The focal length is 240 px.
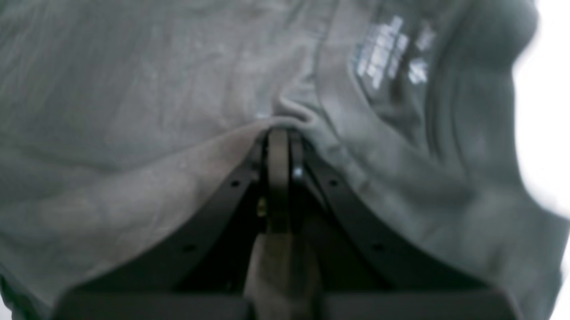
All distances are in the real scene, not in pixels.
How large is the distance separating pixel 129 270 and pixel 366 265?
0.167 feet

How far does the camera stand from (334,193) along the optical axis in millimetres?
78

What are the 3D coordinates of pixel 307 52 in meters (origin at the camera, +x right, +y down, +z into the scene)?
(0.011, -0.057, 0.128)

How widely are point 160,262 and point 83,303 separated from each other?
0.052 ft

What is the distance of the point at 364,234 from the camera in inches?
2.42

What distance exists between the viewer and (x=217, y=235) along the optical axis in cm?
6.1

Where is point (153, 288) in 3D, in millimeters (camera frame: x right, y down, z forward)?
(-25, 24, 46)

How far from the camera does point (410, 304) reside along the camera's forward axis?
37 mm

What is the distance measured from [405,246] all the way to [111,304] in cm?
5.8

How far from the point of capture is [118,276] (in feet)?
0.160

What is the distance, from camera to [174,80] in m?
0.130

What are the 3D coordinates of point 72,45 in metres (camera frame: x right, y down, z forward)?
(-0.118, -0.064, 0.133)

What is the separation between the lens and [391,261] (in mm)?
53

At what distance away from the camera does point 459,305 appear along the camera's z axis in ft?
0.120

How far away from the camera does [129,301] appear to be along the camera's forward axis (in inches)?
1.48
